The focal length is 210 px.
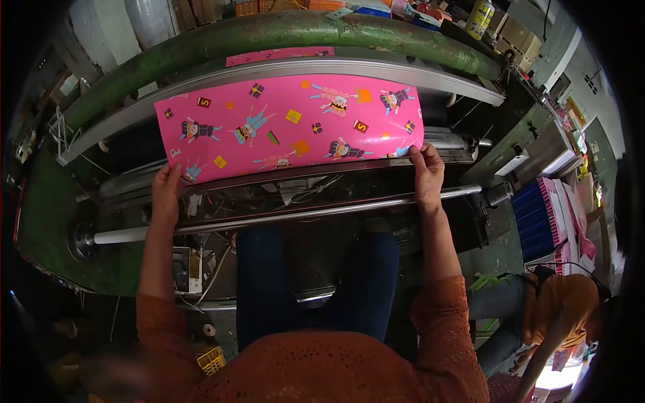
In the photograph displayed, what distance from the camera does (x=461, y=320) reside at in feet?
0.77

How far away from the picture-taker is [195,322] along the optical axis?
2.790ft

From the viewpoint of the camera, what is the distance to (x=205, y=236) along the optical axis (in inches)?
36.50

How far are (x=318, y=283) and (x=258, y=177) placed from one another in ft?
2.26

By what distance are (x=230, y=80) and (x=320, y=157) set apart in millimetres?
200

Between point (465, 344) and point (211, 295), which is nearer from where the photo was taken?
point (465, 344)

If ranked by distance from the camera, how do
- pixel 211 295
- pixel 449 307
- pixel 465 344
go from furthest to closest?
pixel 211 295 → pixel 449 307 → pixel 465 344

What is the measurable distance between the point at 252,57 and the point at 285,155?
0.67m

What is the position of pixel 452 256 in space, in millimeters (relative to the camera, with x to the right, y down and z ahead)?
(246, 93, 306)

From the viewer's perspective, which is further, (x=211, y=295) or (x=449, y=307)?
(x=211, y=295)

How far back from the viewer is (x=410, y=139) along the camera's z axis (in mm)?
327

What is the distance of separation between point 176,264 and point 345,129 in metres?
0.92

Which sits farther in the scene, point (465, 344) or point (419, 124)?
point (419, 124)

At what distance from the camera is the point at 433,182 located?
0.32 meters

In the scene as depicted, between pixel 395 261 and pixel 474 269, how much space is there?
1.20 meters

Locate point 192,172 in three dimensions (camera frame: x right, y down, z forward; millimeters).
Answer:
(-229, -61, 327)

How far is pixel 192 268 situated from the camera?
0.85 m

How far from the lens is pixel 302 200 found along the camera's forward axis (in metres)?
1.04

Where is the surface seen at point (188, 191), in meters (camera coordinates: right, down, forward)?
(-0.300, -0.032, 0.416)

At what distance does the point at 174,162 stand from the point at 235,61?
2.094ft

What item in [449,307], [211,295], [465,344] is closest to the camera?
[465,344]

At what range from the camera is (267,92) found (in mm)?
277

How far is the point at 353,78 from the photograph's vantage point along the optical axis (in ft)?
0.92
